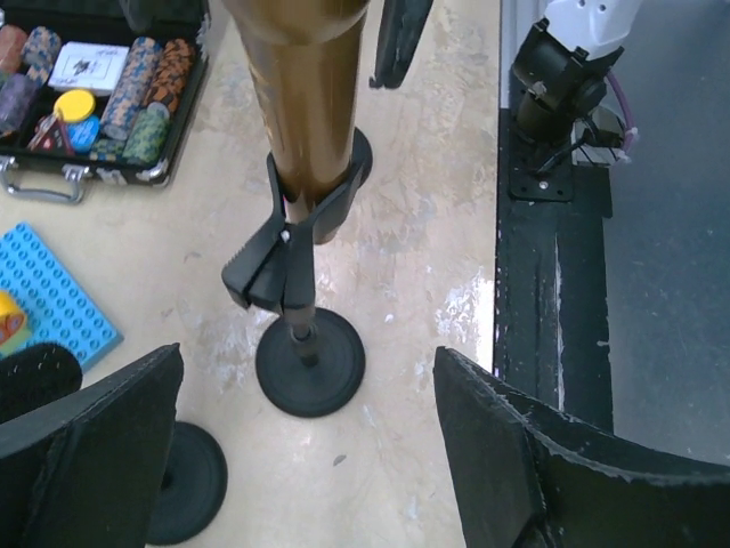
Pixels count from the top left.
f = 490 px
1. Depth order question: does the spot at pixel x=514, y=88 come after the spot at pixel x=647, y=287 going away from the camera?
(A) Yes
(B) No
(A)
2. Depth order question: does the spot at pixel x=67, y=101 come after the spot at pixel x=148, y=361 going away from the camera?
(A) No
(B) Yes
(B)
3. Depth order question: does the spot at pixel x=711, y=407 come after the spot at pixel x=233, y=93 going away from the camera?
(A) No
(B) Yes
(A)
4. Depth reading at the spot at pixel x=663, y=27?
(A) 3062 millimetres
(B) 1427 millimetres
(C) 665 millimetres
(D) 310 millimetres
(C)
5. how far apart the spot at pixel x=514, y=88 and the spot at pixel x=148, y=361
(A) 1109 millimetres
(B) 192 millimetres
(C) 345 millimetres
(D) 618 millimetres
(D)
